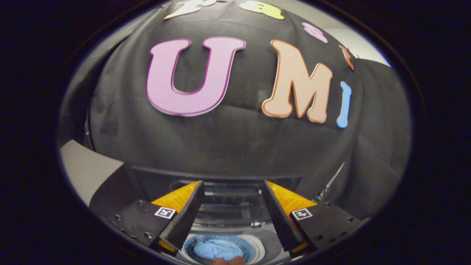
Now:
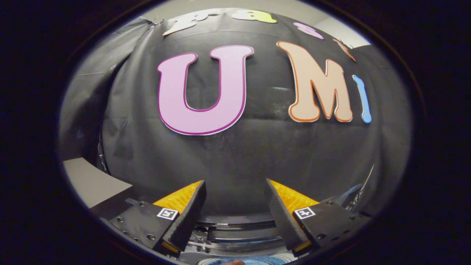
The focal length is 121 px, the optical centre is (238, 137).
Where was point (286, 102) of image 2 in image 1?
[263, 96]
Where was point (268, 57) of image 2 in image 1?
[258, 53]
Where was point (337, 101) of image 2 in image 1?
[313, 103]
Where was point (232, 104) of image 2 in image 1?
[213, 91]
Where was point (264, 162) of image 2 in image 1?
[234, 144]
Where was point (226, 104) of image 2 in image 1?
[209, 91]
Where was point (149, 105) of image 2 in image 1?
[138, 84]
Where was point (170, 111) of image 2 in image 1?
[157, 91]
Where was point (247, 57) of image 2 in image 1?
[237, 50]
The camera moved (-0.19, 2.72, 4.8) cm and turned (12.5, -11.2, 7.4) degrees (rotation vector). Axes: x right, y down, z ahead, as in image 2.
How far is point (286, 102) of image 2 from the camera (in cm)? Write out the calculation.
Same point in image 1: (263, 96)
Lens distortion: too large to triangulate
Depth ≈ 28.0 cm
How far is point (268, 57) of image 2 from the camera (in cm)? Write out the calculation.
Same point in image 1: (258, 53)
Lens distortion: too large to triangulate
Depth ≈ 26.0 cm
